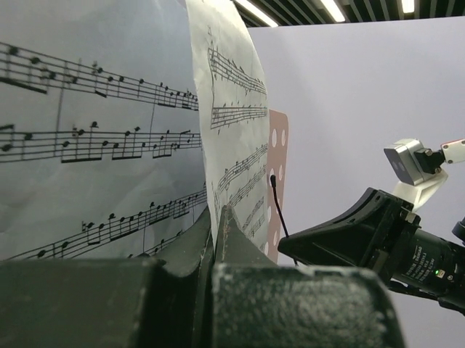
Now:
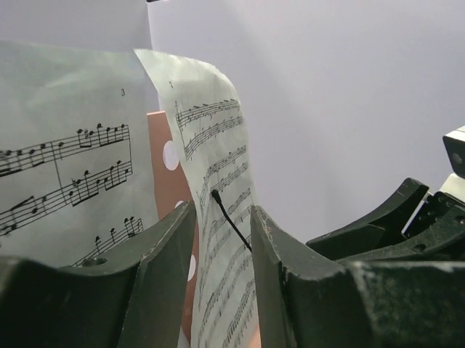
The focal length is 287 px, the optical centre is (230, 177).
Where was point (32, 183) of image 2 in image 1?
[191, 120]
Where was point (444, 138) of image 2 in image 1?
moved
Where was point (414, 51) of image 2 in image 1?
[451, 108]
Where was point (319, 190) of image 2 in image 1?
hidden
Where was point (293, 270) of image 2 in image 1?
on the gripper
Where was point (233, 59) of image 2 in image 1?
[280, 92]
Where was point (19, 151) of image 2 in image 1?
[192, 96]
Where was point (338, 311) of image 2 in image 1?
on the gripper
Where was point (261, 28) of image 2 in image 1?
[310, 69]
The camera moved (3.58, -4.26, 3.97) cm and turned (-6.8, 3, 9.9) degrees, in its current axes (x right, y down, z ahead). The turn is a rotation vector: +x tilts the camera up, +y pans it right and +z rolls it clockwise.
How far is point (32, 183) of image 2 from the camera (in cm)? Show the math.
Match in image 1: (191, 120)
Lens distortion: small
With the camera's turn undone = (191, 120) rotated by (6.8, -3, -9.9) degrees = (162, 92)
Shift in x = 162 − 32 = 130 px
Pixels from centre = 162 − 230 = -68 px
Depth = (focal length × move right − pixels from centre × move ahead) ÷ shift = (287 × 3.58 − (-68) × 3.97) ÷ 130 = (1027.46 − (-269.96)) ÷ 130 = 1297.42 ÷ 130 = 10.0 cm
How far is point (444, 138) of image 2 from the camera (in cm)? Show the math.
Match in image 1: it moved, so can't triangulate
Estimated depth ≈ 23.9 cm
